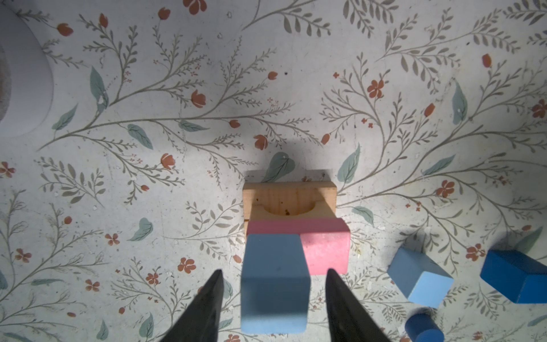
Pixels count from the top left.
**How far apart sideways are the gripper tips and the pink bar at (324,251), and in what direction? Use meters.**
0.031 metres to the right

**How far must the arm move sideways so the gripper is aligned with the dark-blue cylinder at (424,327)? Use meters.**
0.153 metres to the right

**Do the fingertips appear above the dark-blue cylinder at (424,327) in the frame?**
yes

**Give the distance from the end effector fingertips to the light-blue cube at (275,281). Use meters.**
0.016 metres

